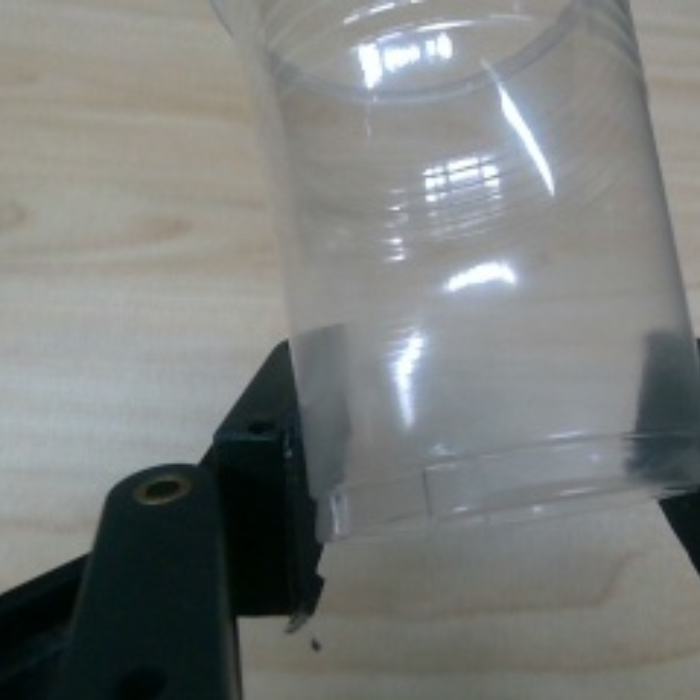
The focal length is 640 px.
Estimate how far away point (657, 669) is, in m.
0.151
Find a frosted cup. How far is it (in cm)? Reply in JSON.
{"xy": [497, 377], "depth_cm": 7.0}
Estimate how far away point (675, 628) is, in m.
0.156
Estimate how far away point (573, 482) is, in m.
0.068
